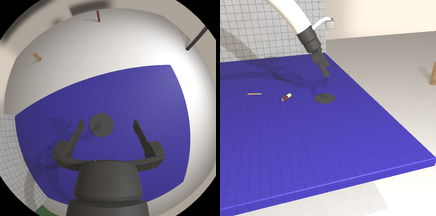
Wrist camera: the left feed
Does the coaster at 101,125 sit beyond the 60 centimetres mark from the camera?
no
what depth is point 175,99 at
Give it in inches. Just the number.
10.6
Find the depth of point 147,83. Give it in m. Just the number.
0.284
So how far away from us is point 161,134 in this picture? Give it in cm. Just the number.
25.7
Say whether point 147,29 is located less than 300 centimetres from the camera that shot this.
yes
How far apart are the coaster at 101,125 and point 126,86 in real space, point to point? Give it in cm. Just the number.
17.0
